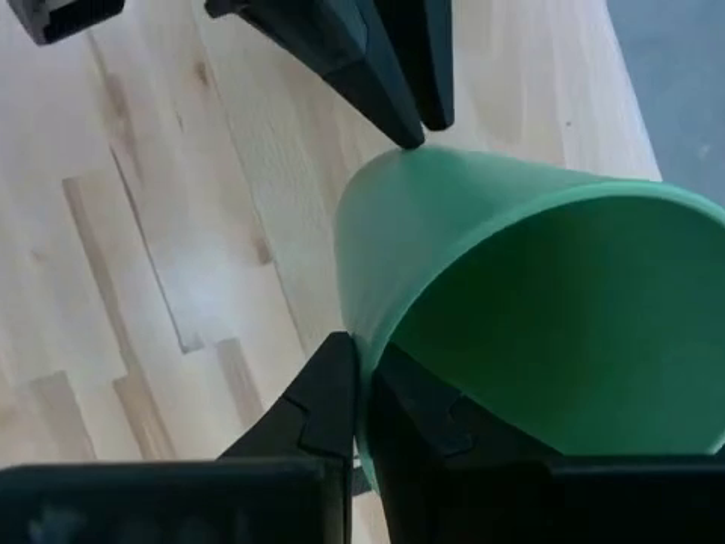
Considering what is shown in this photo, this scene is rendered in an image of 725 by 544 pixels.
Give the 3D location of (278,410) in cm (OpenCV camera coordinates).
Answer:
(-1.2, 2.0, 7.0)

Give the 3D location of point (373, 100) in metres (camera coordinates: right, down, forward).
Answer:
(0.003, -0.055, 0.158)

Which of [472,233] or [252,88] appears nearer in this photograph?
[472,233]

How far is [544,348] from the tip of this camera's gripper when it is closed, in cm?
7.3

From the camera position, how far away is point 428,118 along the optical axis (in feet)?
0.573

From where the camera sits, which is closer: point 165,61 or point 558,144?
point 558,144

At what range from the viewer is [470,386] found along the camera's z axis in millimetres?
162

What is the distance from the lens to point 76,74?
355 mm

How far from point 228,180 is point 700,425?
0.327 metres

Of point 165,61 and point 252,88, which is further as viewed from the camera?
point 165,61

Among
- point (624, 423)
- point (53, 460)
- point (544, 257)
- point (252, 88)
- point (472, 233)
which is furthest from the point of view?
point (53, 460)

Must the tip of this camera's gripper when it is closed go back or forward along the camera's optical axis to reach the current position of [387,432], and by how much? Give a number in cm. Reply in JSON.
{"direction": "back", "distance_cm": 2.3}

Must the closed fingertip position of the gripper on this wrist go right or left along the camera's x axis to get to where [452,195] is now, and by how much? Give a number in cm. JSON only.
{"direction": "right", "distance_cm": 1.9}

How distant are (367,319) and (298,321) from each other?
0.287 metres

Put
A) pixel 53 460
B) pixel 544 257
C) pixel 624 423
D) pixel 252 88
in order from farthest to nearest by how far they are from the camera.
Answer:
pixel 53 460, pixel 252 88, pixel 544 257, pixel 624 423

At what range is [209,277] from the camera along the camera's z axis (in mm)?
369

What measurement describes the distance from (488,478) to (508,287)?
12.2cm

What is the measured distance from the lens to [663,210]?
0.392 ft

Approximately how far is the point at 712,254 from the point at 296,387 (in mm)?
97

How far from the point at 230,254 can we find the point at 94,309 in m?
0.111

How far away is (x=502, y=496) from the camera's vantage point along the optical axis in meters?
0.050

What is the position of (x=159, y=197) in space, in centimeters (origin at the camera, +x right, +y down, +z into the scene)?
(-15.5, -5.7, 36.4)

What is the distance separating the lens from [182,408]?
36.5 cm

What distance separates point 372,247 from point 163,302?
28.8 centimetres

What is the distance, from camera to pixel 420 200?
0.396 ft

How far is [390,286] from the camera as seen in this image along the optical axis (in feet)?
0.308

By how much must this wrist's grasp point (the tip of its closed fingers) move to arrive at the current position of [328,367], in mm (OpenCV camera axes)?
(-7, -2, -24)
